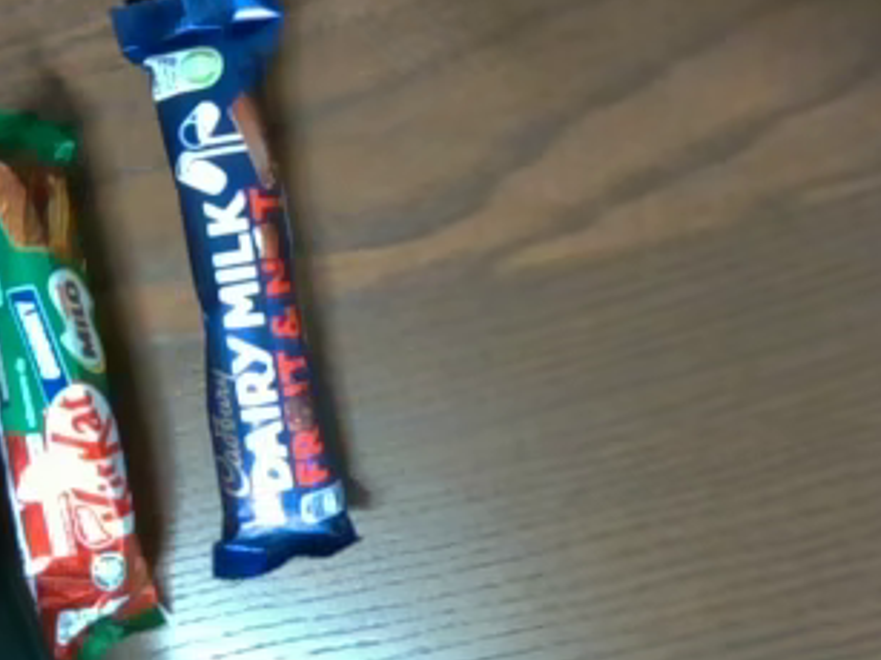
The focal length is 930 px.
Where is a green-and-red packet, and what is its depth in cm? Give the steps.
Position in the image: (10, 153)
Edge pixels: (2, 113), (101, 649)
Apparent size = sqrt((101 - 2)^2 + (649 - 113)^2) = 545 px
Real size: about 13.6 cm
Distance from the camera = focal length * real size / apparent size = 930 * 13.6 / 545 = 23.2 cm
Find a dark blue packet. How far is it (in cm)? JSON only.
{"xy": [196, 33], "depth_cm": 21.7}
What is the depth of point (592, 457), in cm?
24.8
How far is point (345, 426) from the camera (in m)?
0.25
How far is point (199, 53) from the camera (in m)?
0.22
